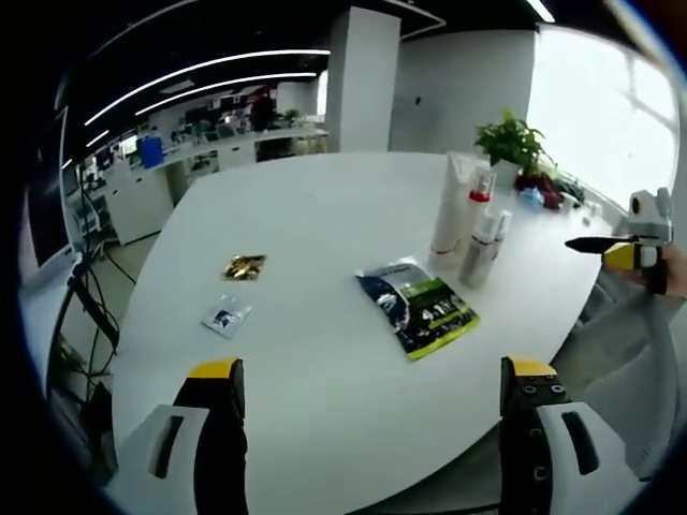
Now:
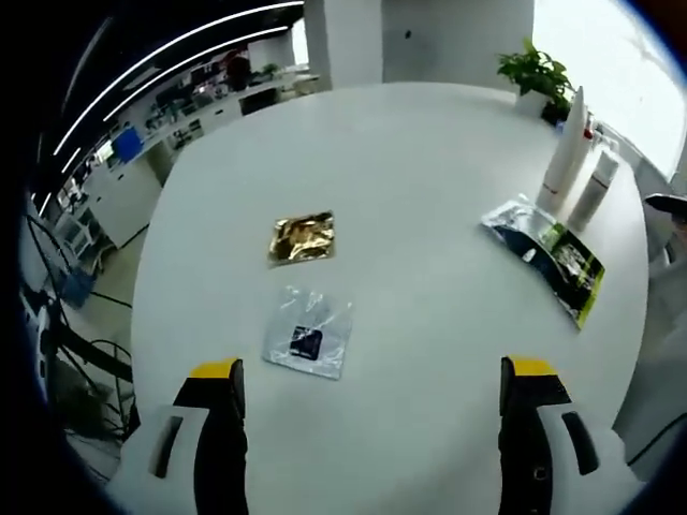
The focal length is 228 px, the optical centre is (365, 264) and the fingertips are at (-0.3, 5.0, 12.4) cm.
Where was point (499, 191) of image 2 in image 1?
[398, 251]
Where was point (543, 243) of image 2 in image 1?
[405, 291]
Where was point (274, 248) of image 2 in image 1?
[227, 270]
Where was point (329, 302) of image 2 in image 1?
[242, 303]
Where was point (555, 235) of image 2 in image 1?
[425, 287]
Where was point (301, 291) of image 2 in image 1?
[229, 296]
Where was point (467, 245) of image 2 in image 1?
[337, 287]
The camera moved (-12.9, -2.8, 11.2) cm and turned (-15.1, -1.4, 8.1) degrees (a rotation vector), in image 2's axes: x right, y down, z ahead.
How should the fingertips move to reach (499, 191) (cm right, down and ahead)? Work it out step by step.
In image 1: (398, 251)
Lens distortion: too large to triangulate
Estimated depth ~ 25.3 cm
Right of the camera ~ 17.8 cm
Down from the camera ~ -9.7 cm
From the fingertips = (right, down, depth) - fingertips = (17.8, -9.7, 25.3) - (-0.3, 5.0, 12.4) = (18.1, -14.7, 12.9) cm
Between the fingers? no
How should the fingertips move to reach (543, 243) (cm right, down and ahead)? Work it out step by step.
In image 1: (405, 291)
Lens distortion: too large to triangulate
Estimated depth ~ 19.1 cm
Right of the camera ~ 19.4 cm
Down from the camera ~ -2.3 cm
From the fingertips = (right, down, depth) - fingertips = (19.4, -2.3, 19.1) - (-0.3, 5.0, 12.4) = (19.7, -7.3, 6.7) cm
Between the fingers? no
